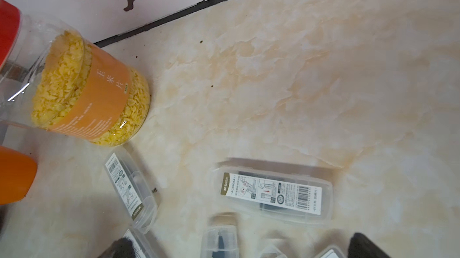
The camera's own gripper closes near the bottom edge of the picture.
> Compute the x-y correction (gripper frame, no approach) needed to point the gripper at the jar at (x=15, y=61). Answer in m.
left 0.244m, then up 0.040m
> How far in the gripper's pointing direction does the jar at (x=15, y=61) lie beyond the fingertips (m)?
around 0.175m
